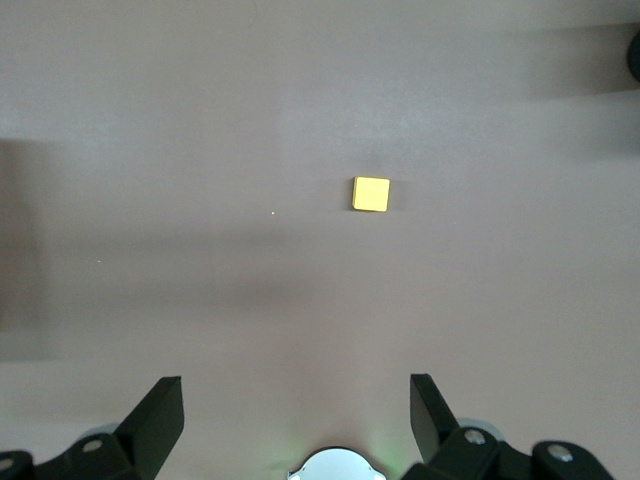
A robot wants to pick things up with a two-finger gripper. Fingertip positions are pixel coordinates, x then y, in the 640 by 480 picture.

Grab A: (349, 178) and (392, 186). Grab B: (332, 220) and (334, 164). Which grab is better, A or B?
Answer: A

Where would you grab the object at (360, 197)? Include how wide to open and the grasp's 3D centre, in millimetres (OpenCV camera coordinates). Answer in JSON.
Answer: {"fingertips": [[347, 190], [391, 195]], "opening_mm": 71, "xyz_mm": [75, -78, 622]}

